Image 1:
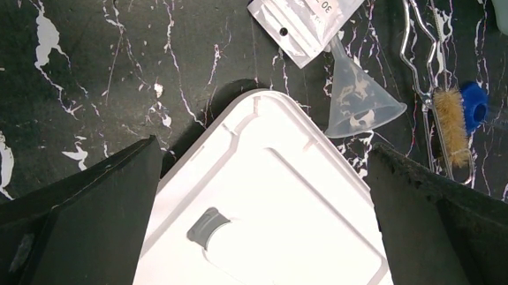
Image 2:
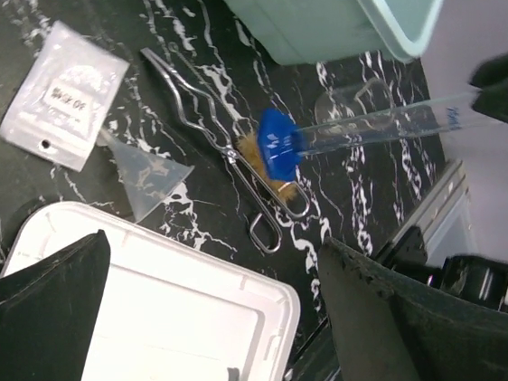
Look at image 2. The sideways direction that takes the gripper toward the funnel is left.
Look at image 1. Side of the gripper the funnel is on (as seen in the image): right
